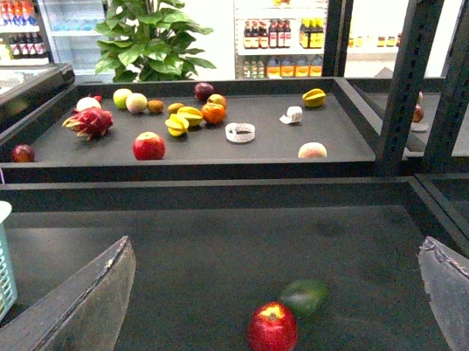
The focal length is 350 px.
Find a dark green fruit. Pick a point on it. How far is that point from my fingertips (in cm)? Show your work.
Where the fingertips would meet: at (267, 245), depth ≈ 10.0 cm
Dark green fruit: at (303, 296), depth ≈ 56.7 cm
Ahead = object depth - fingertip depth = 56.7 - 10.0 = 46.7 cm
Right of the fingertips ≈ 9.5 cm
Down from the fingertips ≈ 18.8 cm
Straight-line distance = sqrt(ahead^2 + right^2 + down^2) = sqrt(46.7^2 + 9.5^2 + 18.8^2) = 51.2 cm
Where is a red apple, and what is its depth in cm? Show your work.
Location: (149, 147)
Opposite edges: (133, 146), (164, 146)
Size in the image = 164 - 133 = 31 px
True size ≈ 9.1 cm
Depth = focal length * true size / size in the image = 350 * 9.1 / 31 = 102.7 cm
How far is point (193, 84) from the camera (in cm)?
154.0
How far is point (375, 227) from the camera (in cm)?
76.8
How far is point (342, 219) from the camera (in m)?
0.794
